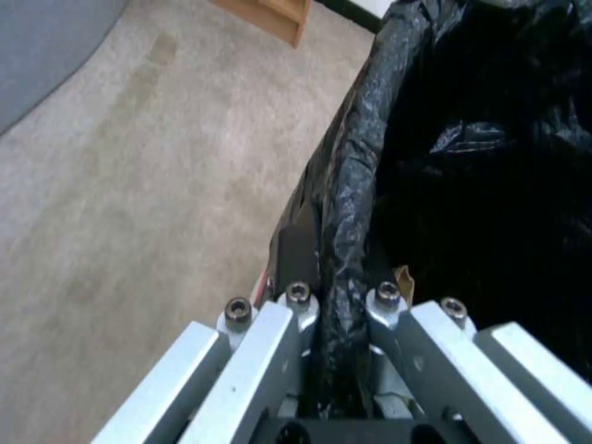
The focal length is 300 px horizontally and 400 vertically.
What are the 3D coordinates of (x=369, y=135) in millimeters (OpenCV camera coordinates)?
(26, -23, 108)

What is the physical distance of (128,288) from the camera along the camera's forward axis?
15.67 inches

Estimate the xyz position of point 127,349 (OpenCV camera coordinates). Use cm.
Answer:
(-20.7, 11.7, 36.5)

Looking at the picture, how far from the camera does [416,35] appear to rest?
0.426 feet

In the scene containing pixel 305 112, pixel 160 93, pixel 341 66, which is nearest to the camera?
pixel 160 93

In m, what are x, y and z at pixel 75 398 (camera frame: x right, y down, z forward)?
(-0.242, 0.145, 0.326)

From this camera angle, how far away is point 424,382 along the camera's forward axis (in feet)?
0.245

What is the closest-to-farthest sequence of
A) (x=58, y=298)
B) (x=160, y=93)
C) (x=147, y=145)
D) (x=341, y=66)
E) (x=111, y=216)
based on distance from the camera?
(x=58, y=298)
(x=111, y=216)
(x=147, y=145)
(x=160, y=93)
(x=341, y=66)

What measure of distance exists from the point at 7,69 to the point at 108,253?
23.4 cm

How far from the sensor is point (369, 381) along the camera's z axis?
0.090 m

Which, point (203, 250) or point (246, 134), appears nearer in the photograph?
point (203, 250)

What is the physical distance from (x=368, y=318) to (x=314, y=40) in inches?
37.70

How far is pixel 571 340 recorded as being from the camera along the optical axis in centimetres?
19.9

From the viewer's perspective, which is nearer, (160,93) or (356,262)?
(356,262)

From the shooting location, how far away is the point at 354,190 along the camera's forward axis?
0.101 metres

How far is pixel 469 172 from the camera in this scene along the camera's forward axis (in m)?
0.197

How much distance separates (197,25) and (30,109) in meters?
0.401

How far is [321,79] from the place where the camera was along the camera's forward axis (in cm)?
83.7

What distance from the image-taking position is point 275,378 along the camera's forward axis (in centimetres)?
7.3

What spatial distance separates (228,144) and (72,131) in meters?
0.253

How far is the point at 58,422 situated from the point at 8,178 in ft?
0.878

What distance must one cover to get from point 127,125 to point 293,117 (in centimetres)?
34.7

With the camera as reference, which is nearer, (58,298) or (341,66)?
(58,298)
